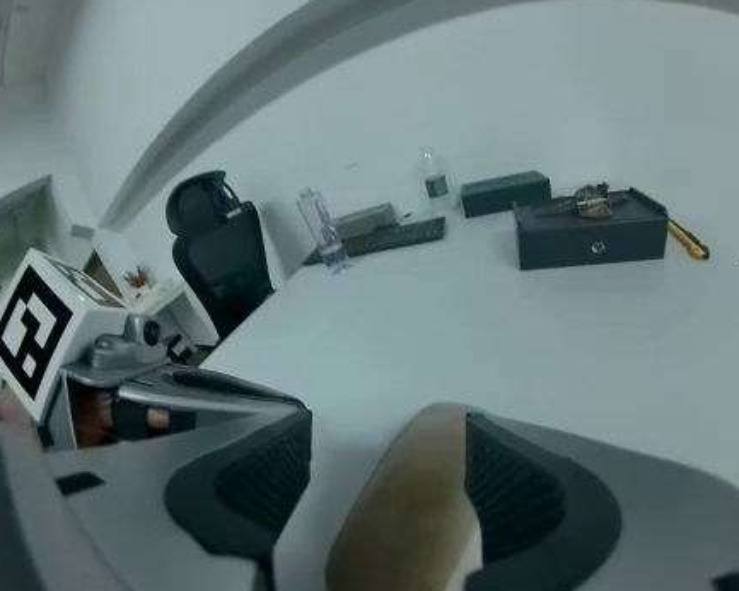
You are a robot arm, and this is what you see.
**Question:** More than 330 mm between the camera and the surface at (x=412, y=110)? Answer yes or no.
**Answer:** Yes.

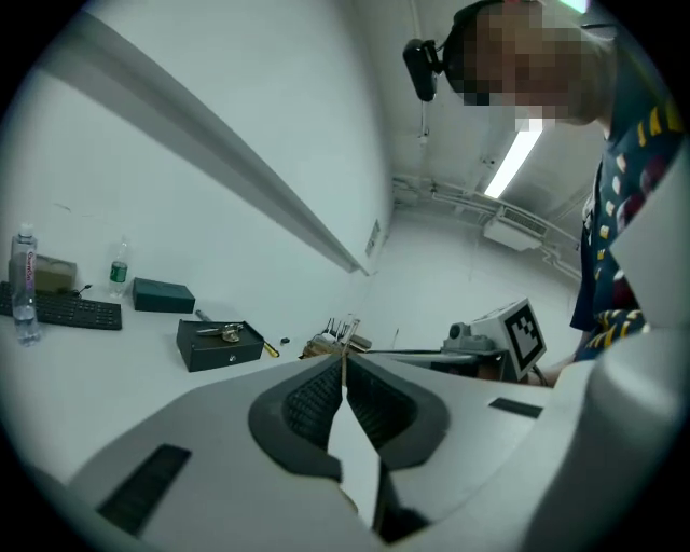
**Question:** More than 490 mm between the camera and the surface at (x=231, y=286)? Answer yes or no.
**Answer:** Yes.

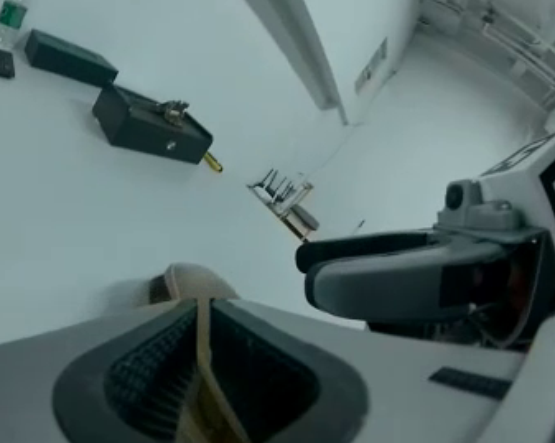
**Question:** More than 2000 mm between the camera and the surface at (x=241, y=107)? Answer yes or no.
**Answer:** No.

